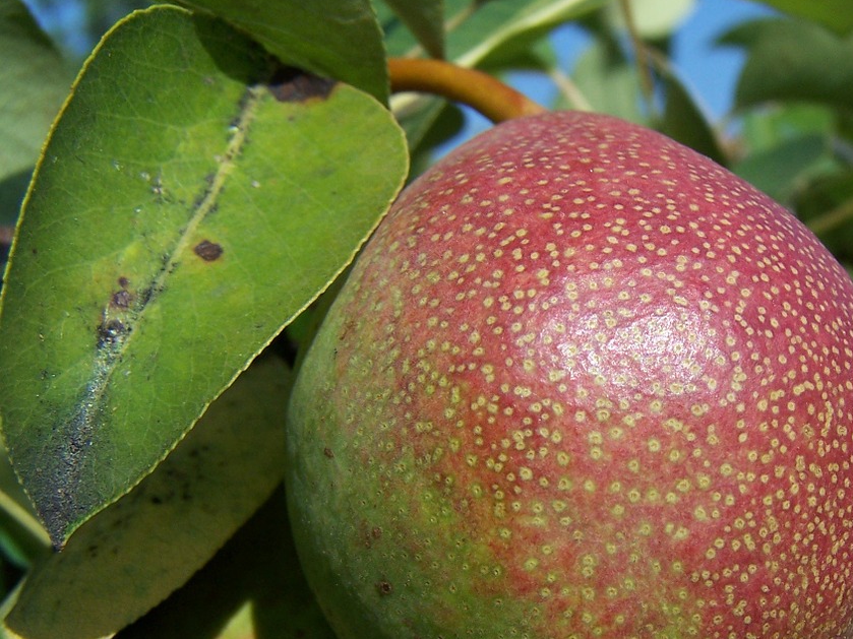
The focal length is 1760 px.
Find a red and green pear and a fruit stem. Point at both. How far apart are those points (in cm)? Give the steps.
Red and green pear: pixel (600, 466), depth: about 17.7 cm
Fruit stem: pixel (461, 86), depth: about 23.0 cm
Offset across the image: about 5.2 cm
Depth offset = 23.0 - 17.7 = 5.3 cm
Total distance = sqrt(offset across the image^2 + depth offset^2) = sqrt(5.2^2 + 5.3^2) = 7.4 cm
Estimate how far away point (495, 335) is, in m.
0.181
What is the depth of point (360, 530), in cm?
18.3
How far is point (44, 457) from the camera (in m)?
0.179
